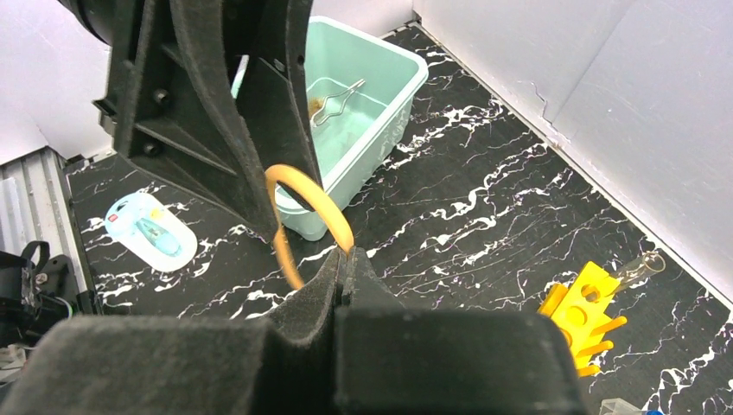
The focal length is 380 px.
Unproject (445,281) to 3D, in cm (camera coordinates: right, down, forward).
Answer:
(10.6, 9.5, 50.8)

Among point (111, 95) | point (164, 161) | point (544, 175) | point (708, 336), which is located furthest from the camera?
point (544, 175)

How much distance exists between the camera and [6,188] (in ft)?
1.960

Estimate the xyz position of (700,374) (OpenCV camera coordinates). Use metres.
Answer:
(0.399, 0.196, 0.445)

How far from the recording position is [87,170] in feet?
2.002

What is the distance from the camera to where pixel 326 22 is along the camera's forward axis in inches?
21.89

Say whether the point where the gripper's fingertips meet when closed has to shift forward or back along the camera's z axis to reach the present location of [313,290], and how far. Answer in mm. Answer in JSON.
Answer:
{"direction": "back", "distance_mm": 53}

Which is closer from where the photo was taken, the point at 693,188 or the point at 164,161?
the point at 164,161

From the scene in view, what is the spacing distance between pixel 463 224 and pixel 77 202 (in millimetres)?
597

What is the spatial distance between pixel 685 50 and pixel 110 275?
0.776m

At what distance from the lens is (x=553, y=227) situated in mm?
544

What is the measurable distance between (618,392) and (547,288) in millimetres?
138

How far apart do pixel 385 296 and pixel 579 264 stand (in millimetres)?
515

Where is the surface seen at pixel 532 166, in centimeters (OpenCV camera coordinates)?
(26.4, -7.2, 59.8)

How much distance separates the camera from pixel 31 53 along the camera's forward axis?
51.6 centimetres

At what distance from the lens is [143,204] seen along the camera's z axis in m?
0.573

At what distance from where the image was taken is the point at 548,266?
0.514m

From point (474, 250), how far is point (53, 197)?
659 millimetres

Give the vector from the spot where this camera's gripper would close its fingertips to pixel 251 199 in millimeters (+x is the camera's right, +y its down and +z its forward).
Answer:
(-47, -23, 29)

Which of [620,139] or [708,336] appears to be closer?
[708,336]

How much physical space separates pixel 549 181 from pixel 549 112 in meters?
0.125

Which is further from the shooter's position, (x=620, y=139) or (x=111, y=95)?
(x=620, y=139)

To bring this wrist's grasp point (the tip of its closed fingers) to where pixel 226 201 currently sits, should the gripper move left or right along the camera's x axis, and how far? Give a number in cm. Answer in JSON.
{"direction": "left", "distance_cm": 6.3}

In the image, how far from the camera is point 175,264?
0.522 m

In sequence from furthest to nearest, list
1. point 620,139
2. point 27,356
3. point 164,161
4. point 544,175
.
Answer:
1. point 544,175
2. point 620,139
3. point 27,356
4. point 164,161

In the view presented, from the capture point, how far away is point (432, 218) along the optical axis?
0.555 meters

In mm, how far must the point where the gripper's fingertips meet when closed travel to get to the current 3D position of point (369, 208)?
416
